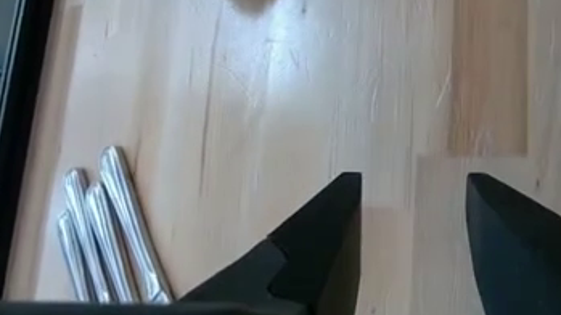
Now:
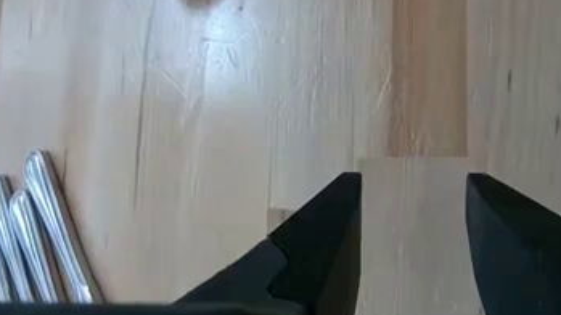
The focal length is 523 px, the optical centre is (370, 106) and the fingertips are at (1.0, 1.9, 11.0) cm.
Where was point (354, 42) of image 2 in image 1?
[414, 43]
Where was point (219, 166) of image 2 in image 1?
[281, 162]
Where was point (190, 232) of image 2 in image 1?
[251, 224]
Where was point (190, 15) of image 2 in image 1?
[255, 17]
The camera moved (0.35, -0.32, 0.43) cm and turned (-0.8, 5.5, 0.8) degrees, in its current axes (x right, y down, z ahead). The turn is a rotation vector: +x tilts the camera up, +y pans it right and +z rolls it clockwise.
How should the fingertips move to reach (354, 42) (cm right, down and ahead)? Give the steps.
Match in image 1: (414, 43)
Lens distortion: small
Without the rotation = (414, 43) rotated by (0.8, -5.5, -0.8) degrees = (363, 36)
Disparity in x = 363 − 354 = 9 px, too small to triangulate
Estimated depth ≈ 20.9 cm
Right of the camera = (x − centre x) × depth / focal length = (354 − 370) × 20.9 / 523 = -0.6 cm
Down from the camera = (y − centre y) × depth / focal length = (42 − 106) × 20.9 / 523 = -2.6 cm
Offset = (right, down, depth) − fingertips = (-0.6, -2.6, 20.9) − (1.0, 1.9, 11.0) = (-1.6, -4.5, 9.9) cm
Would closing now pinch that exact spot? no
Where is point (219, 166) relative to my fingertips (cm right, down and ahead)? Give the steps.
Match in image 1: (281, 162)
Lens distortion: small
Without the rotation = (281, 162) rotated by (0.8, -5.5, -0.8) degrees = (229, 157)
Disparity in x = 229 − 219 = 10 px
Pixels from centre = 229 − 370 = -141 px
Depth = (focal length × move right − pixels from centre × move ahead) / disparity = (523 × 0.35 − (-141) × 0.43) / 10 = (183.05 − (-60.63)) / 10 = 243.68 / 10 = 24.4 cm
Right of the camera = (x − centre x) × depth / focal length = (219 − 370) × 24.4 / 523 = -7.0 cm
Down from the camera = (y − centre y) × depth / focal length = (166 − 106) × 24.4 / 523 = 2.8 cm
Offset = (right, down, depth) − fingertips = (-7.0, 2.8, 24.4) − (1.0, 1.9, 11.0) = (-8.0, 0.9, 13.4) cm
Would closing now pinch that exact spot? no
